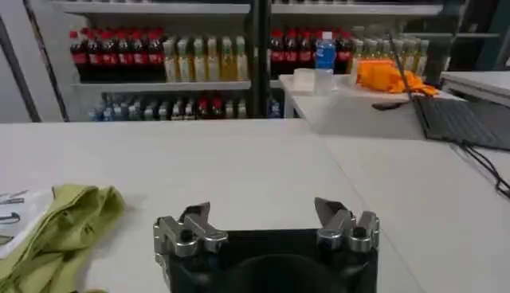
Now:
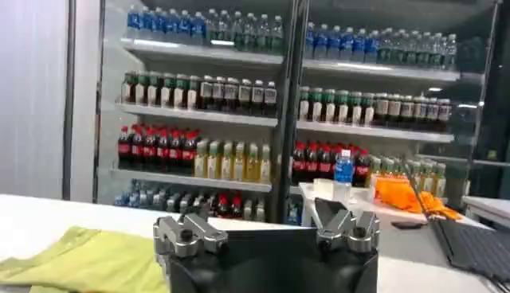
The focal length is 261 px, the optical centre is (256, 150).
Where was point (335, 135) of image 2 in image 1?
[315, 17]
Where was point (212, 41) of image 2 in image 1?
out of view
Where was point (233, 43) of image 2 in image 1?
out of view
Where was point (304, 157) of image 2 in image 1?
[283, 46]
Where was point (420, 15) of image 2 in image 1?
out of view
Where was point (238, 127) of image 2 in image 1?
[206, 19]
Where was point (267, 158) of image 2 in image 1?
[242, 51]
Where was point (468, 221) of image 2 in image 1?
[445, 95]
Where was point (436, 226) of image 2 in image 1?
[415, 103]
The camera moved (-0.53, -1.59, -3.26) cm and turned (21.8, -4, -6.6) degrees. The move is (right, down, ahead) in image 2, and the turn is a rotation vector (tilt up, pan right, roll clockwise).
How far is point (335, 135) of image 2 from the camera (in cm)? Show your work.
Match in image 1: (315, 17)
Lens distortion: small
Corrected for the turn = (315, 17) rotated by (-21.8, 4, 6.6) degrees = (336, 132)
Disparity in y = 132 - 135 = -3 px, too small to triangulate
Depth by eye ≈ 164.5 cm
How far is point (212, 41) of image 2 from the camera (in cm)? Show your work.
Match in image 1: out of view, so can't triangulate
Depth by eye ≈ 146.6 cm
